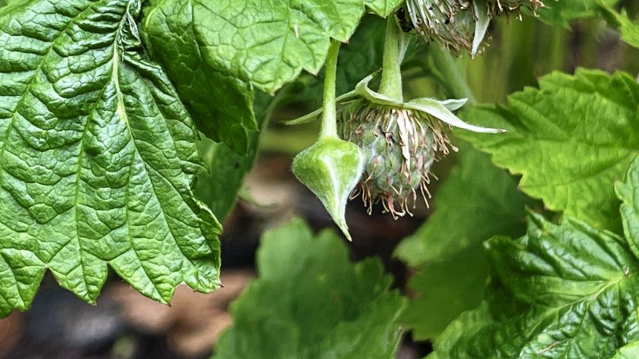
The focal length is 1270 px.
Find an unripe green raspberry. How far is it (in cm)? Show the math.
Pixel: (393, 151)
Edges: (372, 103), (414, 202)
Span in the image = √((414 - 372)² + (202 - 103)²) = 108 px
True span ≈ 1.2 cm
Depth = focal length · true span / span in the image = 1270 · 1.2 / 108 = 14.1 cm
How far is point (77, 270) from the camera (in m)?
0.144
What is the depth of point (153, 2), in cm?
14.5
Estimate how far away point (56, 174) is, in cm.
14.5
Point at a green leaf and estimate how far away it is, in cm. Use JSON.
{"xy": [135, 84], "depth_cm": 14.5}
